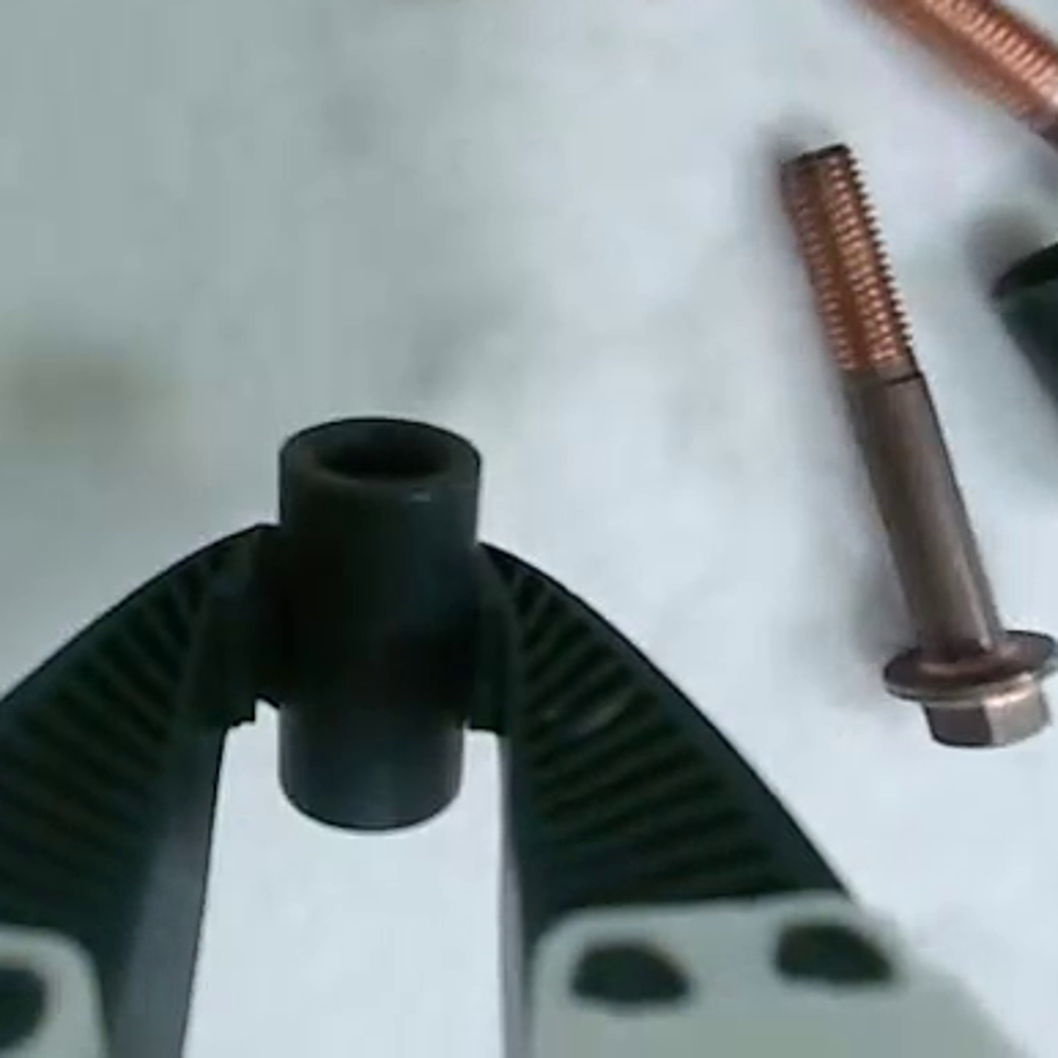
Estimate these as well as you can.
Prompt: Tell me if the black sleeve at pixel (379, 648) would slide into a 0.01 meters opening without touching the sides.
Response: No.

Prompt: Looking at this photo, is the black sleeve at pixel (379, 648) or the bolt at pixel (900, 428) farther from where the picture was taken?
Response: The bolt is deeper.

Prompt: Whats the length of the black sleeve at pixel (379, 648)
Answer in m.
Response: Roughly 0.042 meters.

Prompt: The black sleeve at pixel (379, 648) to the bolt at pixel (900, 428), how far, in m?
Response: Just about 0.075 meters.

